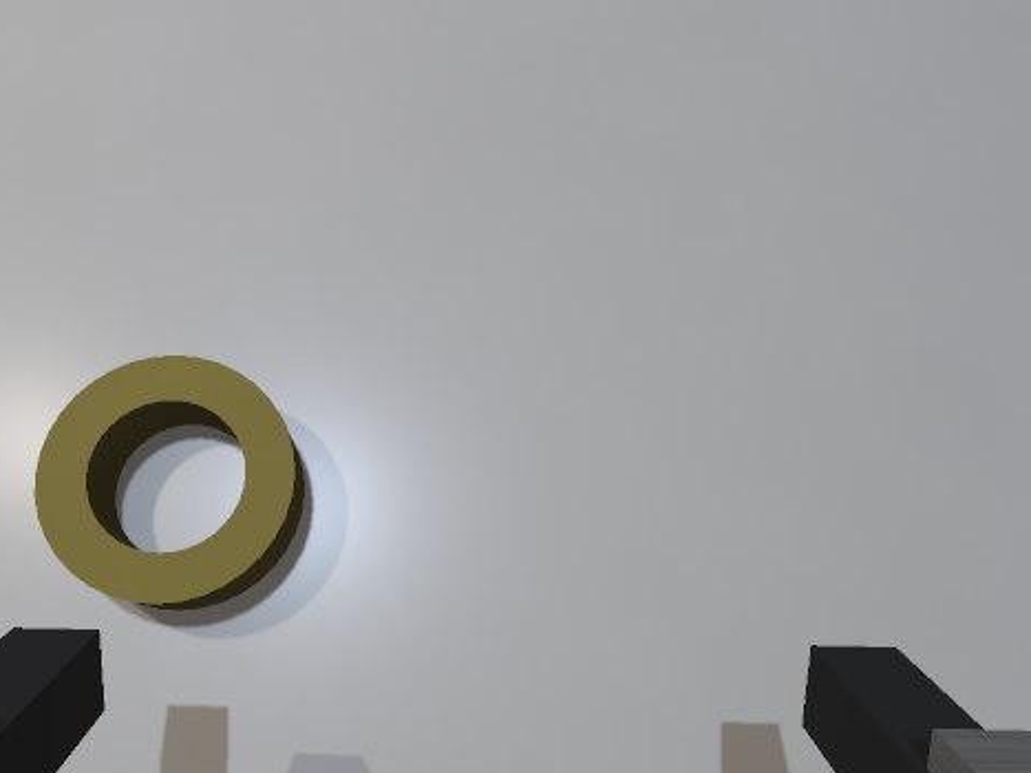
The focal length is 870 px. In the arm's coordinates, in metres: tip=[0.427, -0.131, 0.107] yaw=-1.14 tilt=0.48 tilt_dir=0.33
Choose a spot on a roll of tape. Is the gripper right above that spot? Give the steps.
Roll of tape: pixel (107, 447)
Spot straight below the gripper: (438, 671)
Offset right in the image ≈ -0.072 m
Offset up in the image ≈ 0.044 m
Image right, in the arm's axes = (cos(yaw), sin(yaw)) = (cos(-1.14), sin(-1.14)) = (0.418, -0.909)
Image up, in the arm's axes = (-sin(yaw), cos(yaw)) = (0.909, 0.418)
Move = offset right × image right + offset up × image up = -0.072 × (0.418, -0.909) + 0.044 × (0.909, 0.418) = (0.010, 0.084) m
Target = tip + move = (0.427, -0.131) + (0.010, 0.084) = (0.437, -0.047) m
Length of the move = √(0.010² + 0.084²) = 0.085 m
Lined up (within 0.02 m)? 0.085 ≥ 0.02, so no
